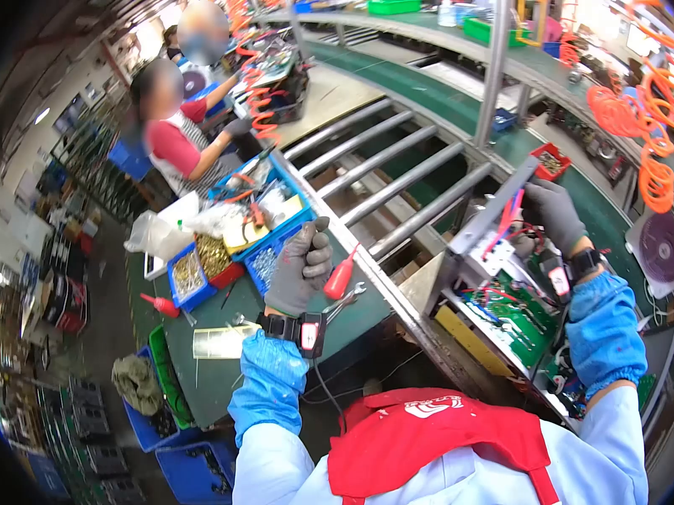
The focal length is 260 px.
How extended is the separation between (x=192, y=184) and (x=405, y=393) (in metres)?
1.23

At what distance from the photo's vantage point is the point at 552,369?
268 mm

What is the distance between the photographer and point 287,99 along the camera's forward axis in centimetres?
105.2

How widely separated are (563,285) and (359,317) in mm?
490

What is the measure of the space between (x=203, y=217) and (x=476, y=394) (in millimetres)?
951

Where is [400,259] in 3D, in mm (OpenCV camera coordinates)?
(291, 35, 1176)

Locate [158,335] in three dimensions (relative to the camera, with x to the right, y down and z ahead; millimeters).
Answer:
(-972, 452, 1102)

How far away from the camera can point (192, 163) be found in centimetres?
96.0

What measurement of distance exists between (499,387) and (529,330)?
270 millimetres

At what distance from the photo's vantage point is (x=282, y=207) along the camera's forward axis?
749 millimetres

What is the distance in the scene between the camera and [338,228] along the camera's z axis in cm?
80.1

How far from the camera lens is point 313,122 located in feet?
3.73

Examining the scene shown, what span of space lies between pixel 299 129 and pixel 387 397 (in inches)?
45.52

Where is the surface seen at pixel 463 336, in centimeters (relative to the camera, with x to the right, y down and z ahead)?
(28.3, 19.2, 51.2)

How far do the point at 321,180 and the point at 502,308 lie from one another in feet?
3.75

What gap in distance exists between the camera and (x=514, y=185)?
0.30m

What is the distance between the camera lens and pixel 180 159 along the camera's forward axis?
3.033 feet

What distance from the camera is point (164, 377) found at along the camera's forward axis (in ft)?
3.41
